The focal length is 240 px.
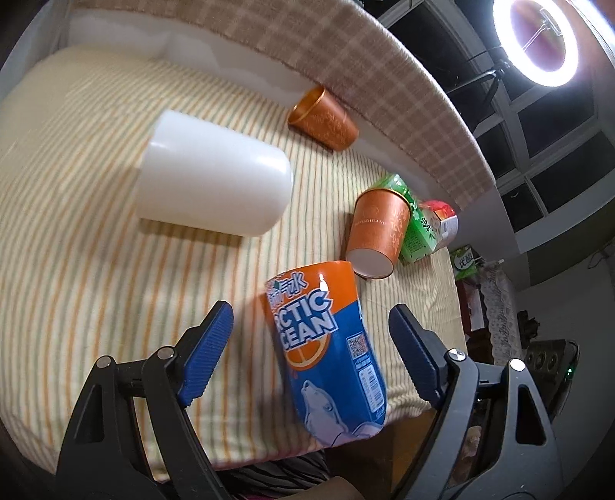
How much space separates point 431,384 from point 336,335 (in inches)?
2.77

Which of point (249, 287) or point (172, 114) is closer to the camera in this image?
point (172, 114)

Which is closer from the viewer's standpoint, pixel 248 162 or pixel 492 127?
pixel 248 162

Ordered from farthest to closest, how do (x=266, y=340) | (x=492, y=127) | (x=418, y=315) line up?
(x=492, y=127) → (x=418, y=315) → (x=266, y=340)

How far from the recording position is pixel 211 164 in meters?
0.117

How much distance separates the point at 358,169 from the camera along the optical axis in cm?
36.4

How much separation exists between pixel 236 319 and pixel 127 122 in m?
0.203

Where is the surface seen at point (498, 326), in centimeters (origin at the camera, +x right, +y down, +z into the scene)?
(92.9, 40.6, 82.3)

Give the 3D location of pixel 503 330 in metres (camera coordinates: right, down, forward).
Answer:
(0.944, 0.422, 0.796)

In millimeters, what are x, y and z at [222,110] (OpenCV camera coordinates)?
(-99, -154, 231)

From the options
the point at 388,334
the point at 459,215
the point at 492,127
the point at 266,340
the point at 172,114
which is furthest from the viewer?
the point at 492,127

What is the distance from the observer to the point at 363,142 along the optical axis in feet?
1.243

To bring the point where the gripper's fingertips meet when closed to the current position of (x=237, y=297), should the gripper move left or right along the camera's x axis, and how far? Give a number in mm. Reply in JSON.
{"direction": "left", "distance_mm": 51}

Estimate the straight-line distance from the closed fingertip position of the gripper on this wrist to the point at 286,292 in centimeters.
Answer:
1.8

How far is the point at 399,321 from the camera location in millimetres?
99

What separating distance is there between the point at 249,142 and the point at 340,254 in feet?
0.511

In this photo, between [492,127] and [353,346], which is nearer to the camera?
[353,346]

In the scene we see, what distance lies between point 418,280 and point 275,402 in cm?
28.7

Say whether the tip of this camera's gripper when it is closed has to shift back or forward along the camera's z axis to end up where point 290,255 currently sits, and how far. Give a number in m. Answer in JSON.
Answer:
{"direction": "forward", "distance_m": 0.080}

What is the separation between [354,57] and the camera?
23.8 cm

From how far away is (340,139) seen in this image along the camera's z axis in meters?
0.301

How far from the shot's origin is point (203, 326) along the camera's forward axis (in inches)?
3.40

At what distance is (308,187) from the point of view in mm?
264

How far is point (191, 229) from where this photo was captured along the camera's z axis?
0.162 meters

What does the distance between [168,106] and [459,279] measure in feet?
3.053

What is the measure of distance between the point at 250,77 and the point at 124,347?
337 millimetres

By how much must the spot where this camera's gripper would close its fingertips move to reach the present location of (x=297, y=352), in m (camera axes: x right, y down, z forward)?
(-0.006, 0.031, 0.001)
